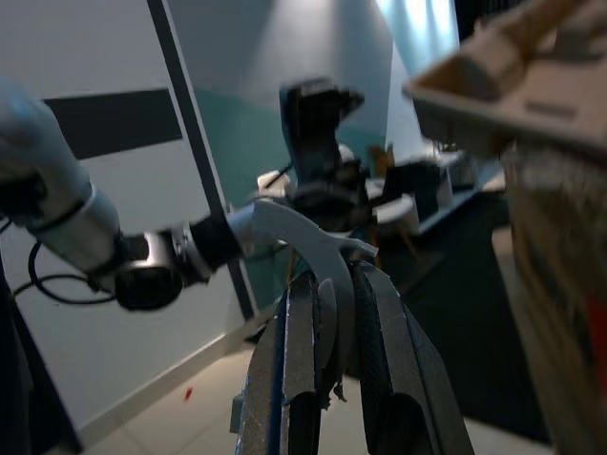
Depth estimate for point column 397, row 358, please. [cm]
It's about 7.1 cm away.
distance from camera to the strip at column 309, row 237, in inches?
The strip at column 309, row 237 sits about 4.0 in away.
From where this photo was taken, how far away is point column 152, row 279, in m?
Its depth is about 0.353 m.
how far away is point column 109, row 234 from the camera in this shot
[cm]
I'd estimate 33.5 cm.
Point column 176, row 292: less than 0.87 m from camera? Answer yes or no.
yes
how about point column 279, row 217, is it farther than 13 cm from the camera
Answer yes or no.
no
